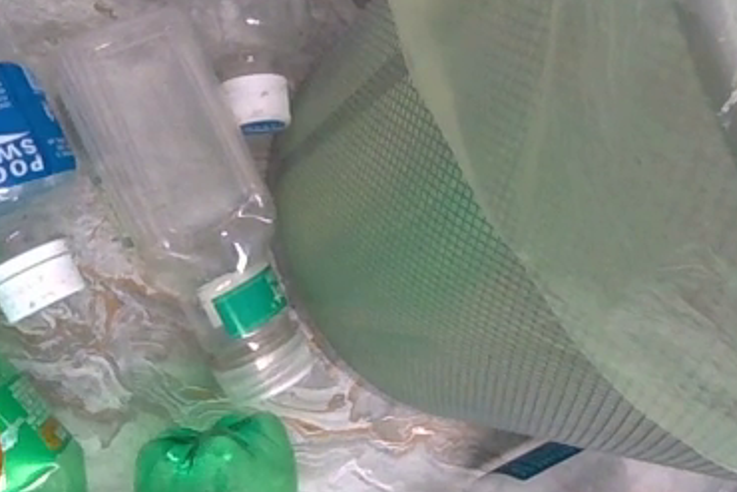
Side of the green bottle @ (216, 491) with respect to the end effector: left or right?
left
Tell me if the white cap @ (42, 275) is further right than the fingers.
no
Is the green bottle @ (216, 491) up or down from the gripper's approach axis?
down
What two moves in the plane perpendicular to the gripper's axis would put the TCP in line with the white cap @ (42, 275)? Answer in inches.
4.9 inches to the left and 3.6 inches down
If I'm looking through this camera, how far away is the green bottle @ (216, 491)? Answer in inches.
11.2 inches
